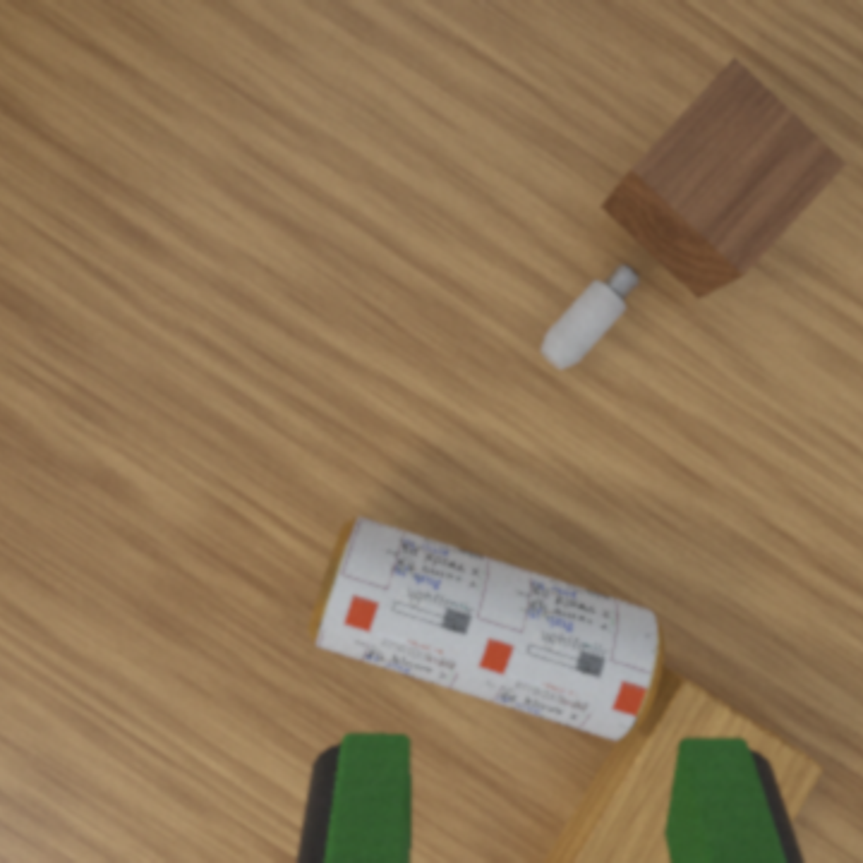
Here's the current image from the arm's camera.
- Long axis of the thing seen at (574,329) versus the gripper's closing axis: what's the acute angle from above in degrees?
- 49°.
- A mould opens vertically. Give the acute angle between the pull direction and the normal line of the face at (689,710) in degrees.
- 0°.
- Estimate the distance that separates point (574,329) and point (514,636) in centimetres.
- 12.8 centimetres.
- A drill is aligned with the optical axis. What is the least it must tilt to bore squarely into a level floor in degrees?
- 2°.
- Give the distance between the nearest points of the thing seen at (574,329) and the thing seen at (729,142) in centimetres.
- 1.4 centimetres.
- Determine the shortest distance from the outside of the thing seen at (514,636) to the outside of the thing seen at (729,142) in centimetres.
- 13.3 centimetres.
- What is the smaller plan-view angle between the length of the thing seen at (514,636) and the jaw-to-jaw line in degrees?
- 17°.
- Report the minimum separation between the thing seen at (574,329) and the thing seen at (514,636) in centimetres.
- 8.5 centimetres.
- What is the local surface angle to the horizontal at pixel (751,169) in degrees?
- 0°.
